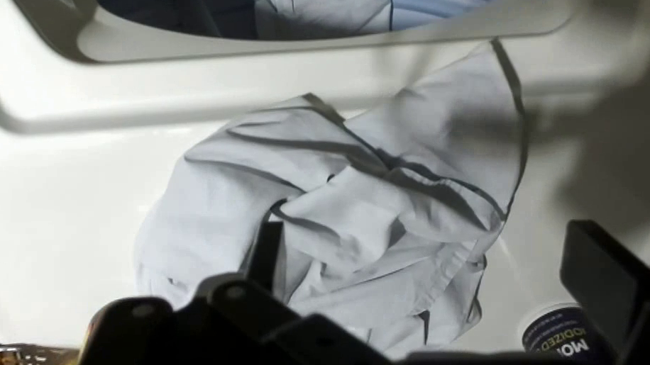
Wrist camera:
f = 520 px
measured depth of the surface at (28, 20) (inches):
16.1
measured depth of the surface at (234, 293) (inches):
4.4
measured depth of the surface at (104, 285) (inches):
19.3
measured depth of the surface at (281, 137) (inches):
14.9
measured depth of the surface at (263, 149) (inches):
14.0
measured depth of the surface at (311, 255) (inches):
15.5
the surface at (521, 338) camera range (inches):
23.9
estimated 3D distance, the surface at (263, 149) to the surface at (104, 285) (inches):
9.5
